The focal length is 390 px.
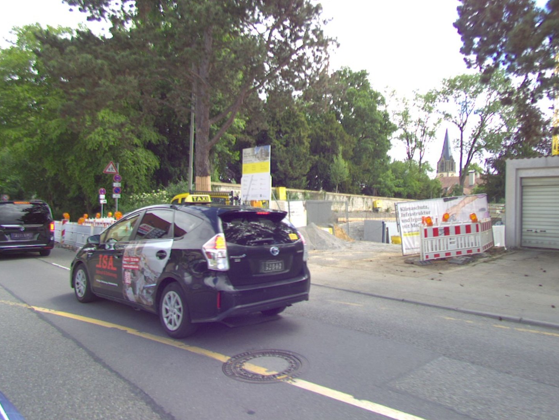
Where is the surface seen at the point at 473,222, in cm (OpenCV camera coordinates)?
(591, 36, 1146)

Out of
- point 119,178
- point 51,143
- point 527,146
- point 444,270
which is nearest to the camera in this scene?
point 444,270

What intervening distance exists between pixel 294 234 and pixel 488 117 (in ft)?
266

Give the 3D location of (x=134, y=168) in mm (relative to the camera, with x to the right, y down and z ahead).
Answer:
(-9817, -2731, 27083)

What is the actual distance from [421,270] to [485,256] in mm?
2810

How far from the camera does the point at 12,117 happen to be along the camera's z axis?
29.1 meters

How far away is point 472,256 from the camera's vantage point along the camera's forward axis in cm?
1165

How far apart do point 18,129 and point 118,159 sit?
285 inches

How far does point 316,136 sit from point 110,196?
1068 inches

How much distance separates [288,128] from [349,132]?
16.4m

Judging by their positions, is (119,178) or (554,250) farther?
(119,178)

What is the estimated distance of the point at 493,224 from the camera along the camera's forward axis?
1300 centimetres

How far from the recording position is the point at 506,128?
73226 mm

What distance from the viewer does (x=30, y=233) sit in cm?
1262

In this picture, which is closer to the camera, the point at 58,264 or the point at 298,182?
the point at 58,264

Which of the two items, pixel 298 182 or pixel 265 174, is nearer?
pixel 265 174

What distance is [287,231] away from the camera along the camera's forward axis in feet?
17.8

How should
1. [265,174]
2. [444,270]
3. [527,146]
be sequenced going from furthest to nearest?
[527,146]
[265,174]
[444,270]

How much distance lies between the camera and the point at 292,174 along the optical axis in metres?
38.3

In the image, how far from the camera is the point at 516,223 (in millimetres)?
12919

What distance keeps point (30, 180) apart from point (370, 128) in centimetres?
4033

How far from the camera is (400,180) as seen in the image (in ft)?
177

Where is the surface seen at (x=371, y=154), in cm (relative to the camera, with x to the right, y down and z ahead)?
(1448, -832, 5963)
